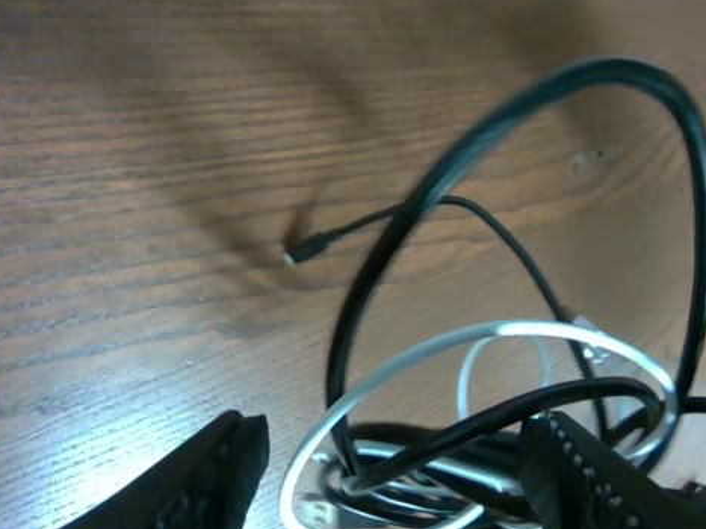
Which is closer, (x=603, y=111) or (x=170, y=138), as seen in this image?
(x=170, y=138)

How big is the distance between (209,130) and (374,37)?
0.115 m

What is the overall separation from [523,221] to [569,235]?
0.061m

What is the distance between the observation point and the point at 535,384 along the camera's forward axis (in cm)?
39.3

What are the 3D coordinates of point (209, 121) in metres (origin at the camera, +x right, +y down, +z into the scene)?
(-0.068, -0.069, 0.243)

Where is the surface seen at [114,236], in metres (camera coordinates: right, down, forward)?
(-0.105, -0.012, 0.226)

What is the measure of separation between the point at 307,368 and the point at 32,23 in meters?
0.200

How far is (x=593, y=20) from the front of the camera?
39.8 centimetres

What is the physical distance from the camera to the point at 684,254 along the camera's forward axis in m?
0.519

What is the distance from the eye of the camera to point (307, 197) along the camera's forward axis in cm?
27.3

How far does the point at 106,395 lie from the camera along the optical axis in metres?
0.229

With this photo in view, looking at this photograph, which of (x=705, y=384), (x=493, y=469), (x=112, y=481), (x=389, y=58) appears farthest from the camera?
(x=705, y=384)

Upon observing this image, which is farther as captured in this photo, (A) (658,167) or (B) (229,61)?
(A) (658,167)

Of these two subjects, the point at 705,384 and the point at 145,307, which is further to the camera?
the point at 705,384

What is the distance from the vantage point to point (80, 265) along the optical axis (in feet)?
0.723

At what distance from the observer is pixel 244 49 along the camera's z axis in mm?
249

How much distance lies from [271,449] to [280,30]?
223mm

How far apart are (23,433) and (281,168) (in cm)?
16.4

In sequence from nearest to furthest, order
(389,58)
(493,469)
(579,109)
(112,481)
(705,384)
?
1. (493,469)
2. (112,481)
3. (389,58)
4. (579,109)
5. (705,384)

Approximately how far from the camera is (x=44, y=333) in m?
0.216

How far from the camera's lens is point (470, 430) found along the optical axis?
0.472 ft

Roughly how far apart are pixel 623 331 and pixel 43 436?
0.465 metres

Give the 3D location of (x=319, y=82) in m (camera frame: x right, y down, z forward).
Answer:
(-0.018, -0.100, 0.272)
